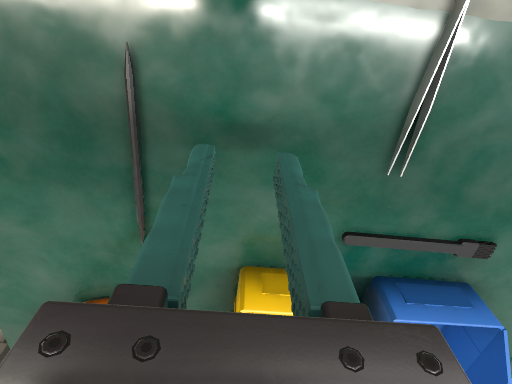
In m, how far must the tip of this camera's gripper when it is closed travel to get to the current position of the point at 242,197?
0.071

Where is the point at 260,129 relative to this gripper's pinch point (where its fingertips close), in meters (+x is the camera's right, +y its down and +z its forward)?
(0.009, -0.026, 0.041)

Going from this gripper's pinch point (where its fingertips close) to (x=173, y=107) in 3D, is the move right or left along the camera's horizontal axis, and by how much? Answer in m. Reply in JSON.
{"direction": "left", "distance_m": 0.047}

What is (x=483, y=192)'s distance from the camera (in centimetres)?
23.8

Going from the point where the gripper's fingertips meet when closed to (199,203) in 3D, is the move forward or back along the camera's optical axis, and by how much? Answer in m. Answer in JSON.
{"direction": "back", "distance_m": 0.054}

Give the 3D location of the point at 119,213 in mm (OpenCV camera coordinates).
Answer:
(-107, 17, 241)

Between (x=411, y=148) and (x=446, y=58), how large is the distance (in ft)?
0.189

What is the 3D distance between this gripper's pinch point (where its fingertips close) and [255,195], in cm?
7.0

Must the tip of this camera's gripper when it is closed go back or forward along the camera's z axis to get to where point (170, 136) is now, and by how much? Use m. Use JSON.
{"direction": "forward", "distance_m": 0.042}

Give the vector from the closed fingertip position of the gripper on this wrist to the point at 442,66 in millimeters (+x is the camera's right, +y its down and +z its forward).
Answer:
(117, -59, 16)

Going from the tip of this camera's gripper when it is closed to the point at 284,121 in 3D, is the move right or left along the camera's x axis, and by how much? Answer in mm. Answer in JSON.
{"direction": "right", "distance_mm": 25}

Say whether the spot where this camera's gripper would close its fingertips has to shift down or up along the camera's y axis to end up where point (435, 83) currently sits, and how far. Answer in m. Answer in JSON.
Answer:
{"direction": "up", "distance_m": 0.051}

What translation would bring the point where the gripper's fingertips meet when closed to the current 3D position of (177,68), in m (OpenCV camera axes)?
(-0.042, -0.059, 0.020)

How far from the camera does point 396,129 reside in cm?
21.0

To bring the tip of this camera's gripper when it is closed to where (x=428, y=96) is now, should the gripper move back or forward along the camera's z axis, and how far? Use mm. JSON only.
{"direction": "forward", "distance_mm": 28}

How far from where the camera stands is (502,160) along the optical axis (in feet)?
0.734

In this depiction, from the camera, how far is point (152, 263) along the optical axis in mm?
84

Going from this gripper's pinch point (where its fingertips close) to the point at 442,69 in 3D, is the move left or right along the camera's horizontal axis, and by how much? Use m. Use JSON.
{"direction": "right", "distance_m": 0.117}
